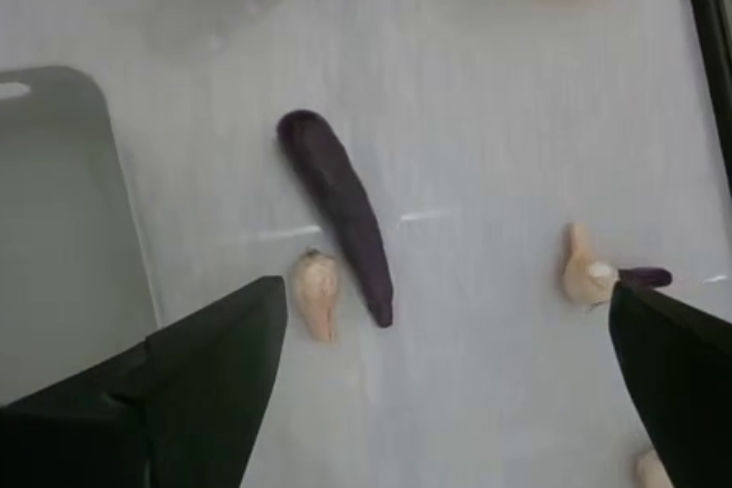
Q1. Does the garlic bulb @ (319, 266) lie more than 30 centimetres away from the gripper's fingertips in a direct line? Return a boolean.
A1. false

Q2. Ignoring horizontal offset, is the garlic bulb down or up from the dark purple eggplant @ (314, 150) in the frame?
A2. down

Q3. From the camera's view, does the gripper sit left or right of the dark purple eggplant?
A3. right

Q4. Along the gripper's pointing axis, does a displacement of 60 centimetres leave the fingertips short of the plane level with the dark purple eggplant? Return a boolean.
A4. false

